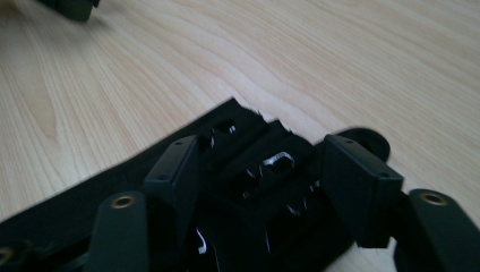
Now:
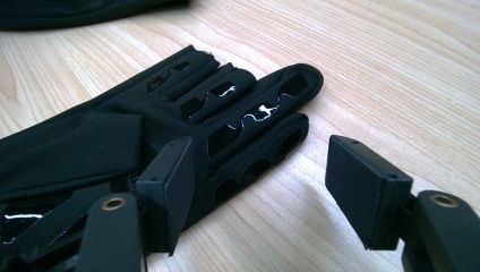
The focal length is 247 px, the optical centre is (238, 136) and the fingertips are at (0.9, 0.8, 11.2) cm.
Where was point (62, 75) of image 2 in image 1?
[105, 114]
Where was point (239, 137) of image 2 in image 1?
[302, 226]
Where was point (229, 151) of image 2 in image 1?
[290, 243]
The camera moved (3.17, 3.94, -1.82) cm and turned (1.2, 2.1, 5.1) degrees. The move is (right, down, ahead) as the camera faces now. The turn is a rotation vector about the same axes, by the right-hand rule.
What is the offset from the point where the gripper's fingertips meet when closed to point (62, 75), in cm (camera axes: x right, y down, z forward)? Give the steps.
Same point in image 1: (105, 114)
Lens distortion: small
With the camera's turn undone = (105, 114) rotated by (-1.2, -2.1, -5.1) degrees = (92, 131)
Parallax in y = 131 - 75 = 56 px
Pixels from centre = 131 - 136 = -5 px
Depth = (focal length * move down - pixels from centre * move ahead) / parallax = (247 * 3.94 - (-5) * (-1.82)) / 56 = (973.18 - 9.1) / 56 = 964.08 / 56 = 17.2 cm
Right of the camera ~ -12.4 cm
Down from the camera ~ -4.3 cm
Offset = (right, down, depth) - fingertips = (-12.4, -4.3, 17.2) - (0.9, 0.8, 11.2) = (-13.3, -5.1, 6.0) cm
Would closing now pinch that exact spot? no
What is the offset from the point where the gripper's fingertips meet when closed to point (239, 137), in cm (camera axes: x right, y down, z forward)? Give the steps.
Same point in image 1: (302, 226)
Lens distortion: small
With the camera's turn undone = (302, 226) rotated by (-1.2, -2.1, -5.1) degrees = (301, 225)
Parallax in y = 225 - 137 = 88 px
Pixels from centre = 225 - 136 = 89 px
Depth = (focal length * move down - pixels from centre * move ahead) / parallax = (247 * 3.94 - 89 * (-1.82)) / 88 = (973.18 - (-161.98)) / 88 = 1135.16 / 88 = 12.9 cm
Right of the camera = (x - centre x) * depth / focal length = (239 - 238) * 12.9 / 247 = 0.1 cm
Down from the camera = (y - centre y) * depth / focal length = (137 - 136) * 12.9 / 247 = 0.1 cm
Offset = (right, down, depth) - fingertips = (0.1, 0.1, 12.9) - (0.9, 0.8, 11.2) = (-0.8, -0.7, 1.7) cm
Would closing now pinch that exact spot? no
